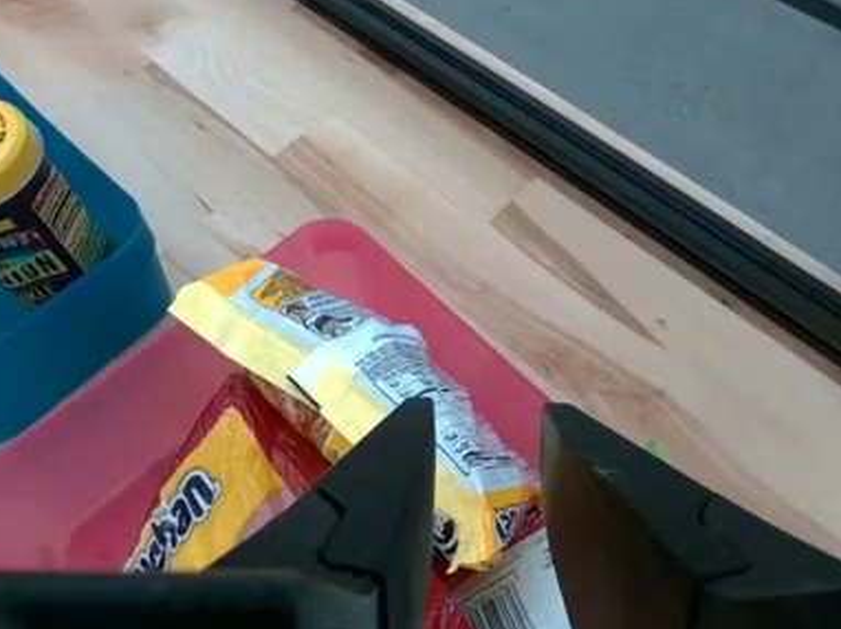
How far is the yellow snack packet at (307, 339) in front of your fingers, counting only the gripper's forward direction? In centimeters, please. 9.3
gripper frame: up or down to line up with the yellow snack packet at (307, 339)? down
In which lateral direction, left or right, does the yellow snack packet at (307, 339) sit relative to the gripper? left
